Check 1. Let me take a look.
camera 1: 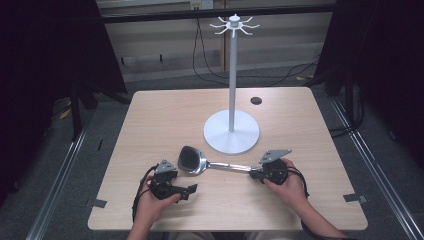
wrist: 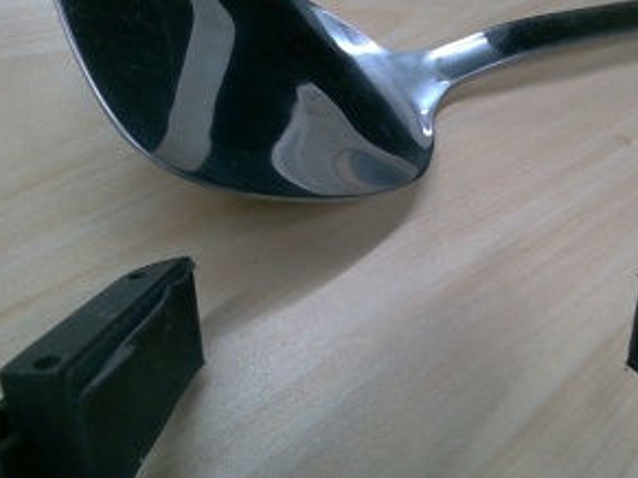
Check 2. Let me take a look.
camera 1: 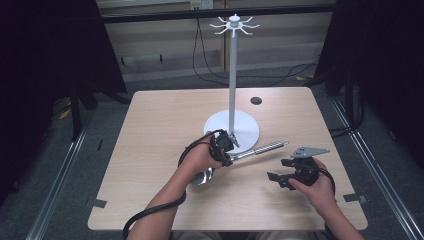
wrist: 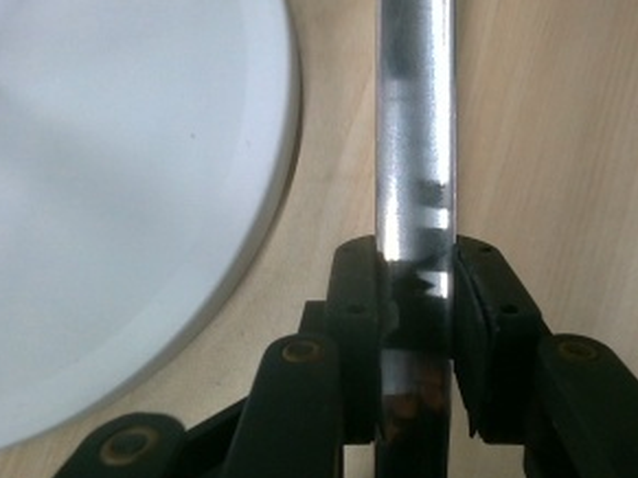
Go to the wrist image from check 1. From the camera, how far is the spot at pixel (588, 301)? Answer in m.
0.126
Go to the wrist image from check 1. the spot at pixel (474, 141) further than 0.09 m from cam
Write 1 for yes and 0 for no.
1
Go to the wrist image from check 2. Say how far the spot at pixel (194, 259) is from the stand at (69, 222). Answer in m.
0.038
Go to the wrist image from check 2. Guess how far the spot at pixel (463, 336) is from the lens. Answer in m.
0.084
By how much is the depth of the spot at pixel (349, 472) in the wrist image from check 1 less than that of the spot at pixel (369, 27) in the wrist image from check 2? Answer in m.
0.049
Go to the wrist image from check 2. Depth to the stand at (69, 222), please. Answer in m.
0.139
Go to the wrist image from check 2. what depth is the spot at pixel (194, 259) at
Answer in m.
0.132
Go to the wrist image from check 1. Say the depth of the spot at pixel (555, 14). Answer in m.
0.173
